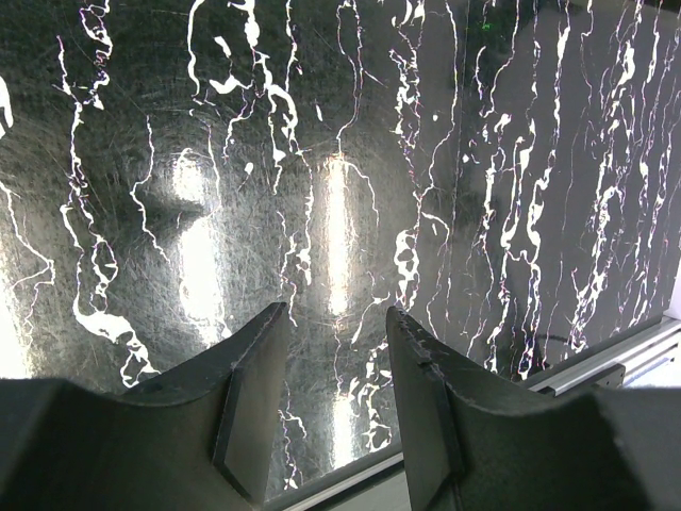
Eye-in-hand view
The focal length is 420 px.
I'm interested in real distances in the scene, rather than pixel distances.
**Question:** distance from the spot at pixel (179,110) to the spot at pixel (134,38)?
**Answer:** 38mm.

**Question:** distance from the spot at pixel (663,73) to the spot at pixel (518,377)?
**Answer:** 398mm.

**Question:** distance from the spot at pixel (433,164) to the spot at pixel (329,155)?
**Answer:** 97mm.

